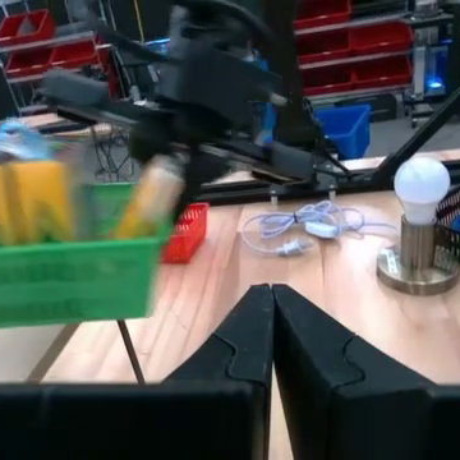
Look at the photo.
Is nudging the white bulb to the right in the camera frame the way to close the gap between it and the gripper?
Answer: no
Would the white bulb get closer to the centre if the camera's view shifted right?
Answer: yes
